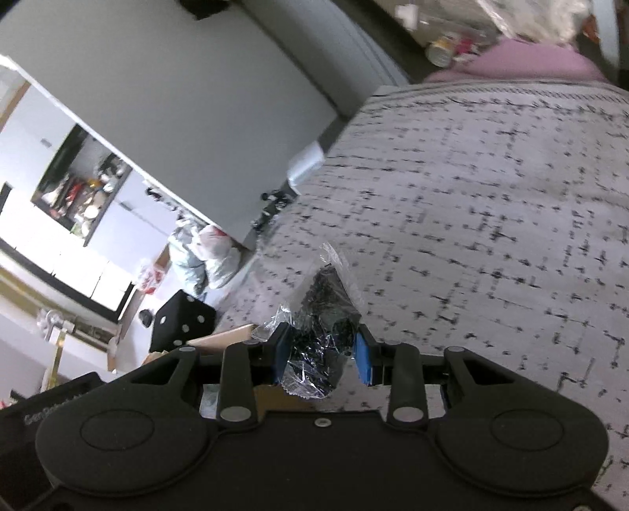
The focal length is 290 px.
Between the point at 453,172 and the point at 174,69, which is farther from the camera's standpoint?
the point at 174,69

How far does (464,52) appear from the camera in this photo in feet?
1.546

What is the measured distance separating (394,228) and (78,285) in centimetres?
314.5

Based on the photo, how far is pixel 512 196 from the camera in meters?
0.256

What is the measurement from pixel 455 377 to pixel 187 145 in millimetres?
1342

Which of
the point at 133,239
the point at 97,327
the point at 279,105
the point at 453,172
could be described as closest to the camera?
the point at 453,172

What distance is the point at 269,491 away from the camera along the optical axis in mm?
36

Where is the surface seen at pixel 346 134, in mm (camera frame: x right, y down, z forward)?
(44, -239, 523)

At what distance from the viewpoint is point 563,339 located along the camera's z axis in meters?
0.163

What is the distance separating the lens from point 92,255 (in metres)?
2.206

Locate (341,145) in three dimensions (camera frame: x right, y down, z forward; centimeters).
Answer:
(3.4, -20.9, 51.0)

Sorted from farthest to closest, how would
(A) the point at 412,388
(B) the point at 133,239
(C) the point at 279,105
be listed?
(B) the point at 133,239 → (C) the point at 279,105 → (A) the point at 412,388

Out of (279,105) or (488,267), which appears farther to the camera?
(279,105)

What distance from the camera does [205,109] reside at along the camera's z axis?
111.6 cm

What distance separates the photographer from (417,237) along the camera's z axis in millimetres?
320

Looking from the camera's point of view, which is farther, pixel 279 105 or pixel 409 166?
pixel 279 105

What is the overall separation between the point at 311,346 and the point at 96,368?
1803 mm

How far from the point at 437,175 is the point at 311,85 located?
133.6 cm

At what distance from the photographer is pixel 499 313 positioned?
8.52 inches

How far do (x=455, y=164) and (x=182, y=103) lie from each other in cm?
119.9

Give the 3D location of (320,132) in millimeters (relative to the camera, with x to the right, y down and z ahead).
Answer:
(-13, -691, 1492)

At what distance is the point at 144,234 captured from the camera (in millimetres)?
2134

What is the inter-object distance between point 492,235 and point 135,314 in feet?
9.118
